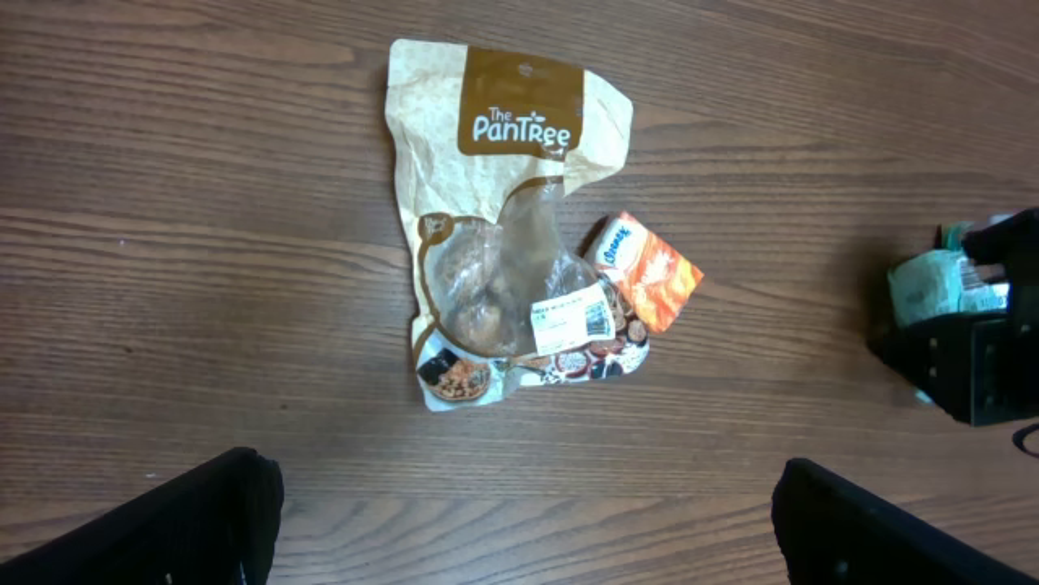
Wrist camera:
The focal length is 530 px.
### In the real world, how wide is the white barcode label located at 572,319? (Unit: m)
Approx. 0.031 metres

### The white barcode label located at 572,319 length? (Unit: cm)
Approx. 4.7 centimetres

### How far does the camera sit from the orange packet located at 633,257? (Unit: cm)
Approx. 34.5 centimetres

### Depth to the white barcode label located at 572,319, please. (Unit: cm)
Approx. 30.8 centimetres

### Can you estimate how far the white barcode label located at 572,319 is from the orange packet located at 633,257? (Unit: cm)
Approx. 6.9 centimetres

